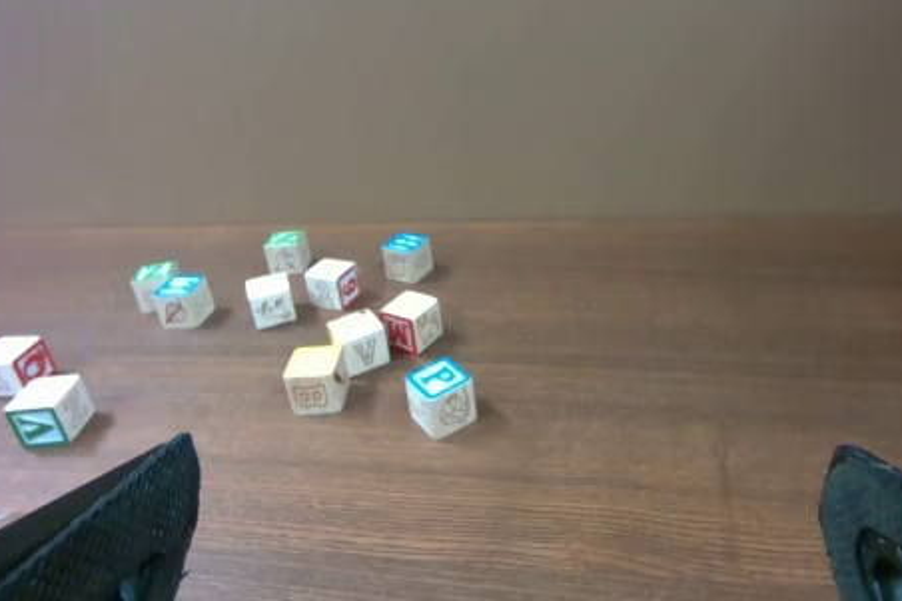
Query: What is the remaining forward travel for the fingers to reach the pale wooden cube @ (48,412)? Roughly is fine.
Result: About 23 centimetres along the axis.
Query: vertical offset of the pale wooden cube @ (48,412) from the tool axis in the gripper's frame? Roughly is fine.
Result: Shift 18 centimetres down.
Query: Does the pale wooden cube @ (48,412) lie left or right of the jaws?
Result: My answer: left.
